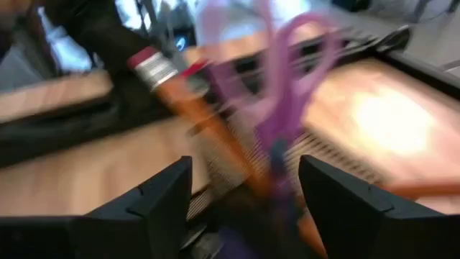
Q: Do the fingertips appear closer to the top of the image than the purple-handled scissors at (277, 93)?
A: no
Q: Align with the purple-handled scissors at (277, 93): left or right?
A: right
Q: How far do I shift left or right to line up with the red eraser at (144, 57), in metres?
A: left: 0.096 m
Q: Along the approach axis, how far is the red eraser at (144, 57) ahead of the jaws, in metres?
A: approximately 0.149 m
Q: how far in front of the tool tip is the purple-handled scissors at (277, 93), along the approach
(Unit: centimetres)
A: approximately 1.8 cm
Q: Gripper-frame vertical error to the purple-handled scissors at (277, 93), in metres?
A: up: 0.031 m
